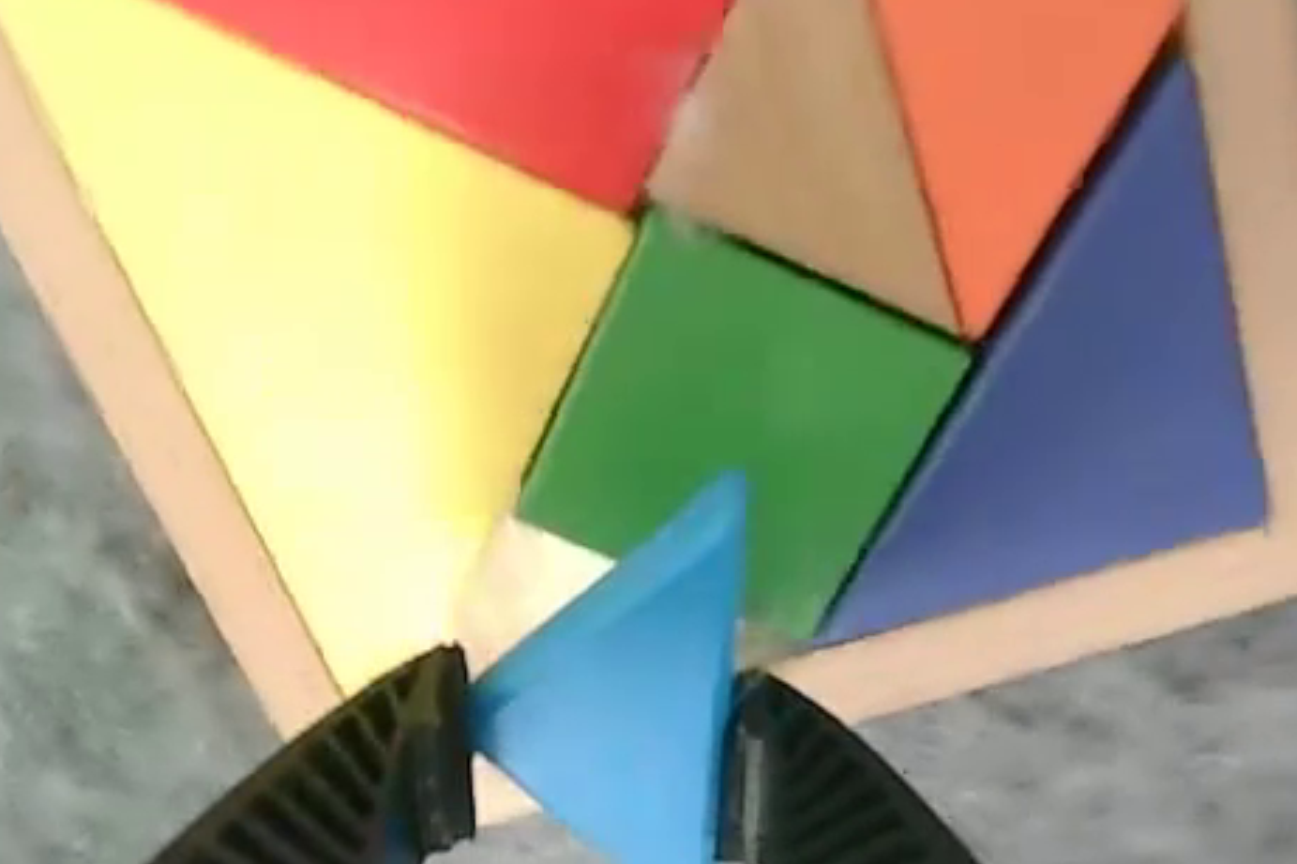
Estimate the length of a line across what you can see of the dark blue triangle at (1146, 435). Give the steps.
Physical size ≈ 3.5 cm
Edge pixels: (985, 344), (1264, 503)
Size in the image = sqrt((1264 - 985)^2 + (503 - 344)^2) = 321 px
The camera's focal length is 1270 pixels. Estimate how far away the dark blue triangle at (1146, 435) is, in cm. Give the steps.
Distance from the camera = focal length * physical size / size in the image = 1270 * 3.5 / 321 = 13.8 cm
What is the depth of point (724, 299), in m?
0.13
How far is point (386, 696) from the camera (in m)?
0.12
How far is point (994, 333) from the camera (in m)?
0.13
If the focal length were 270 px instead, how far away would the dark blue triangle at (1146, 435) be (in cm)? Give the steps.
Distance from the camera = focal length * physical size / size in the image = 270 * 3.5 / 321 = 2.9 cm
